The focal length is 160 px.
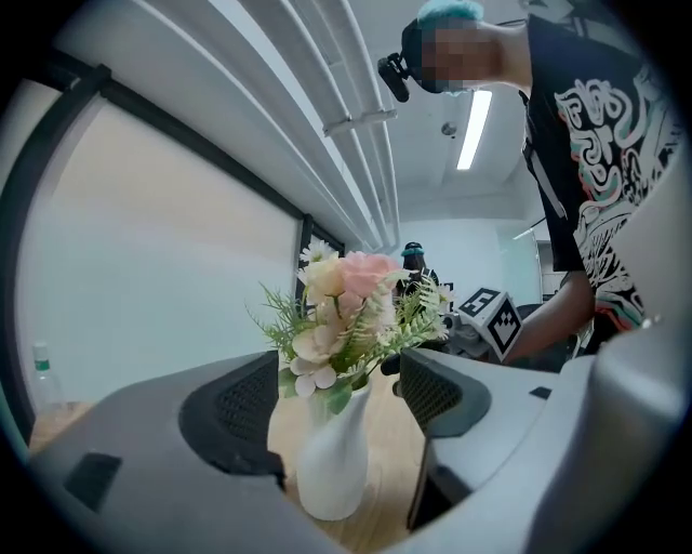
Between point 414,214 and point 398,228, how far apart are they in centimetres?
134.6

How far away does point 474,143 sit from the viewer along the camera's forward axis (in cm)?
137.8

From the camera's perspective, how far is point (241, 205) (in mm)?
899

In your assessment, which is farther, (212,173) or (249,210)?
(249,210)

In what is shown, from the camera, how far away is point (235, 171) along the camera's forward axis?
2.575ft

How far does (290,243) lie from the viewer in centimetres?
138.3

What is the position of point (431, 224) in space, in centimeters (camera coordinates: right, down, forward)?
(181.5, -105.2, 311.9)

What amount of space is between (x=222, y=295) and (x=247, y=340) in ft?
1.13

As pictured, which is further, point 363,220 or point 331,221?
point 363,220

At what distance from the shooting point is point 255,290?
3.370 ft

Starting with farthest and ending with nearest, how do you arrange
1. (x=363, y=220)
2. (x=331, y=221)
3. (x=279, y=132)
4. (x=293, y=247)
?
1. (x=363, y=220)
2. (x=331, y=221)
3. (x=293, y=247)
4. (x=279, y=132)

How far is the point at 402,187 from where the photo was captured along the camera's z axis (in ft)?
10.82

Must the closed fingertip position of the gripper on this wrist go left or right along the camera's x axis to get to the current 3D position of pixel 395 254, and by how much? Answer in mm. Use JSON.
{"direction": "right", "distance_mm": 1013}

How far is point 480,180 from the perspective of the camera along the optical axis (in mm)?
2658

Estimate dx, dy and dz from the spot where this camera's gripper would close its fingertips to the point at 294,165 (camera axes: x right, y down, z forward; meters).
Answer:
(-0.316, -0.716, 0.745)

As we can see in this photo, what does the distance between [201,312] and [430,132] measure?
3.29 m

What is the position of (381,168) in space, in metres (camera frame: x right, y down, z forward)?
(0.276, -0.828, 1.124)

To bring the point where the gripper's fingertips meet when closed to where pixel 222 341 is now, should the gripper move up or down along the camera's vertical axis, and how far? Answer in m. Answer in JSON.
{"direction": "down", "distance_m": 0.332}

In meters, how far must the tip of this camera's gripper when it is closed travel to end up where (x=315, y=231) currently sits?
1.61

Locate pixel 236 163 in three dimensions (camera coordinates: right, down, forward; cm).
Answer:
(-65.9, -66.8, 76.3)

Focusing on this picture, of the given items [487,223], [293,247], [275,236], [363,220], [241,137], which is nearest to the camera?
[241,137]

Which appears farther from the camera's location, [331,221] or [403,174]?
[403,174]

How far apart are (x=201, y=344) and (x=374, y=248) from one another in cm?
308.5

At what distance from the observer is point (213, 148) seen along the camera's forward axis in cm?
60.7

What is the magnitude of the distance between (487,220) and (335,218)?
3303 mm

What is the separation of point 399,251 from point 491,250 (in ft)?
6.25

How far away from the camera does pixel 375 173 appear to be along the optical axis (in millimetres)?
2696
